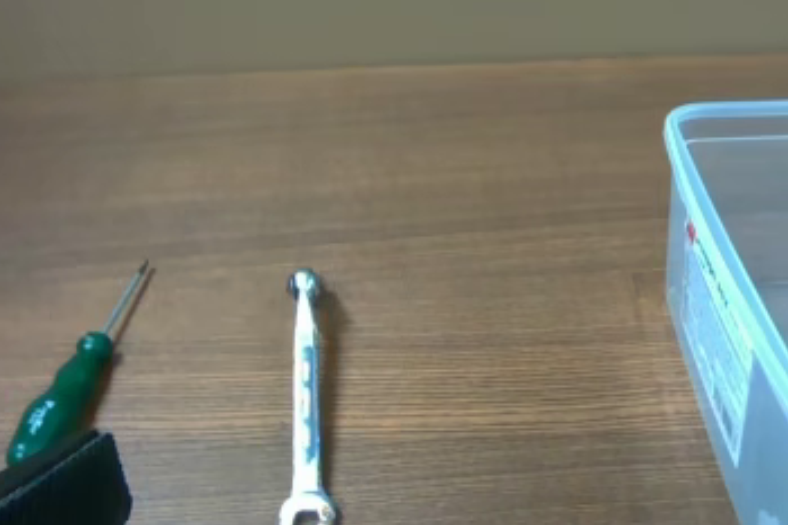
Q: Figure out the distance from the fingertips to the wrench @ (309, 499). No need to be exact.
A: About 20 cm.
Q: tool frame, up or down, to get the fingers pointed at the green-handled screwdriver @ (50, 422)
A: Down.
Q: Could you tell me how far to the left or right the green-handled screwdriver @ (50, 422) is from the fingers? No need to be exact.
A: Left 17 cm.
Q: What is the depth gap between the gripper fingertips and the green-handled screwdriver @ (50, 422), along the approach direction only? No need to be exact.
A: About 15 cm.
